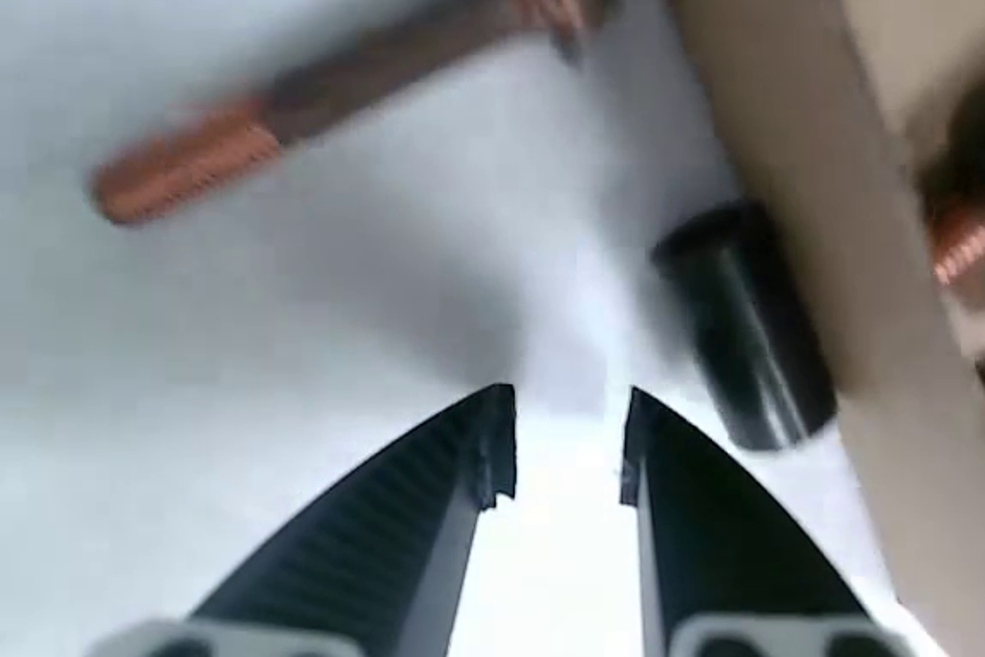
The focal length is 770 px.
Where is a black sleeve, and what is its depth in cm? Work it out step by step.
Location: (747, 326)
Edges: (701, 213), (792, 444)
Size in pixels = sqrt((792 - 701)**2 + (444 - 213)**2) = 248 px
True size ~ 3.8 cm
Depth = focal length * true size / size in pixels = 770 * 3.8 / 248 = 11.8 cm
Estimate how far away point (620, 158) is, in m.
0.117
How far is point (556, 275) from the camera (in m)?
0.121
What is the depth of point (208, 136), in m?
0.103
